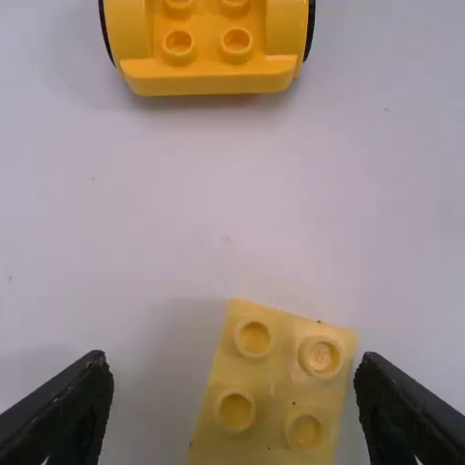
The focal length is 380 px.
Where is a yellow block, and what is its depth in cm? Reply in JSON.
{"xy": [278, 378], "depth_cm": 8.7}
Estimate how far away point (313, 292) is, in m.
0.113
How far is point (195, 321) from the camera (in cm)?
11.1
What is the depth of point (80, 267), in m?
0.114
